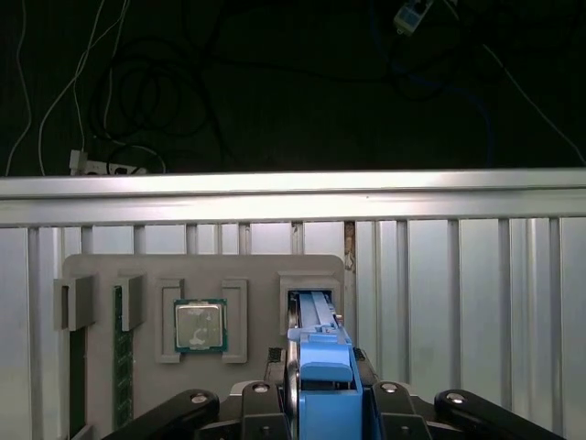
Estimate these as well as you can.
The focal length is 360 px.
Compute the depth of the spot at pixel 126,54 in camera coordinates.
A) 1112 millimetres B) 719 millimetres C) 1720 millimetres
A) 1112 millimetres
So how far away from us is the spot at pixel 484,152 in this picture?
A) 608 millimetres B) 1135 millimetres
B) 1135 millimetres
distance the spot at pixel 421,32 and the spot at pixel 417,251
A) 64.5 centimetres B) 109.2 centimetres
B) 109.2 centimetres
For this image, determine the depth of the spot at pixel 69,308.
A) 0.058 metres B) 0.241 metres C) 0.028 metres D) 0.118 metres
B) 0.241 metres
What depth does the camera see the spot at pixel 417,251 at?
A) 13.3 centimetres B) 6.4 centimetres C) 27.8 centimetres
C) 27.8 centimetres
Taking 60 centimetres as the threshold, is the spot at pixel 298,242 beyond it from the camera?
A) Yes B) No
B) No
